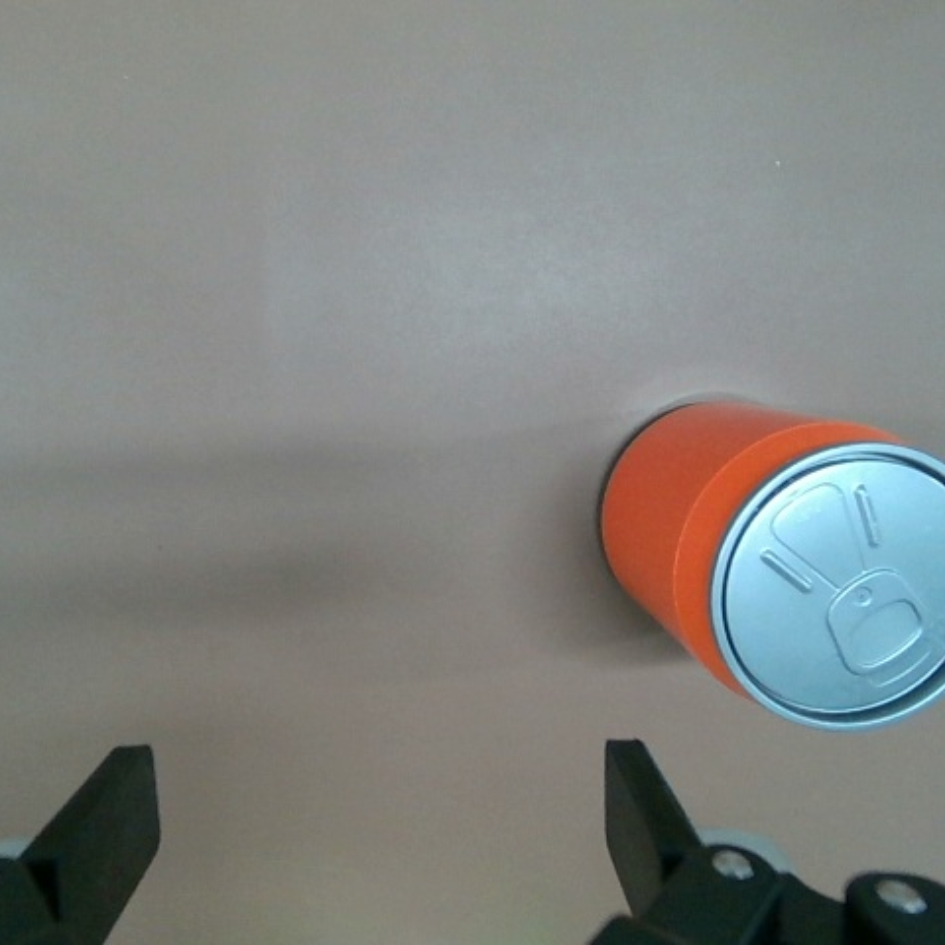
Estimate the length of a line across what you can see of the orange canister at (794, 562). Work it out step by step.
Real size ≈ 16.4 cm
Edge pixels: (728, 684), (869, 426)
Apparent size = √((869 − 728)² + (684 − 426)²) = 294 px
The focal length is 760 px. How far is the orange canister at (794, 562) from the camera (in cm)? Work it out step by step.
Depth = focal length × real size ÷ apparent size = 760 × 16.4 ÷ 294 = 42.4 cm
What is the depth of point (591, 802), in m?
0.660
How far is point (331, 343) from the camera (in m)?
0.588
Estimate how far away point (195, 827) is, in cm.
65.1
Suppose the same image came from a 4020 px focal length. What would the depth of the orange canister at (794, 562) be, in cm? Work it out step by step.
Depth = focal length × real size ÷ apparent size = 4020 × 16.4 ÷ 294 = 224.2 cm
